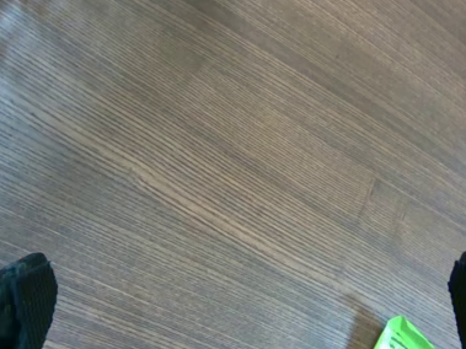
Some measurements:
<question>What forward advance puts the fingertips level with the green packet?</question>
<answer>11.3 centimeters.</answer>
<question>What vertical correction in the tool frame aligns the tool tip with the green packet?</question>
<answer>17.1 centimeters down.</answer>
